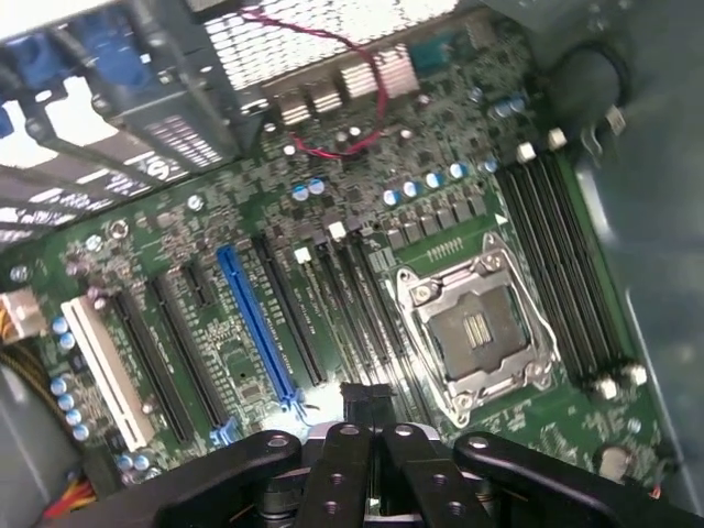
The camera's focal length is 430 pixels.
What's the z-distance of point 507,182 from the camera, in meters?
0.250 meters
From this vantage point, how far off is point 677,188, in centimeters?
19.9 centimeters
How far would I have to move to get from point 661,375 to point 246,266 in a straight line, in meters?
0.255 meters
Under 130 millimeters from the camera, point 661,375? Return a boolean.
false
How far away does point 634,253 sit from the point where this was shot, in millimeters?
244 millimeters
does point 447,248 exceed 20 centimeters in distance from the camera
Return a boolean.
true
